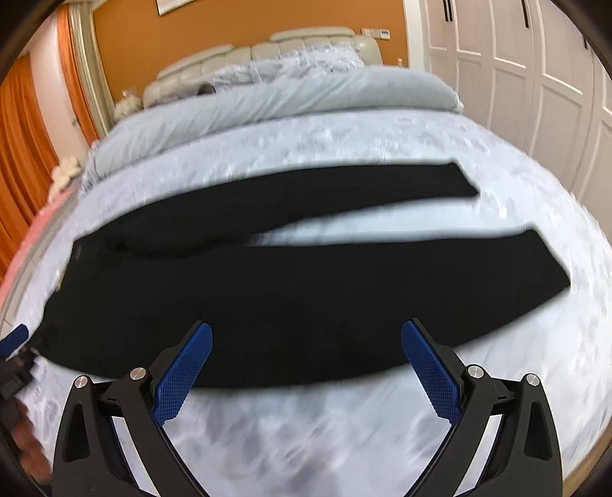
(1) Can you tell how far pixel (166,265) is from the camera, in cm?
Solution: 28.2 cm.
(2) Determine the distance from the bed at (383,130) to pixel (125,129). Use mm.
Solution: 1157 mm.
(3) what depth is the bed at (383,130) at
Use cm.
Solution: 53.8 cm.
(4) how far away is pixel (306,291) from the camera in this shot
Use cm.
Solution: 23.4 cm.
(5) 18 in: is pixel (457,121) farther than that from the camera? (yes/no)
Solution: Yes.
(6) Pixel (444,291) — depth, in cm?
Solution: 21.0 cm.
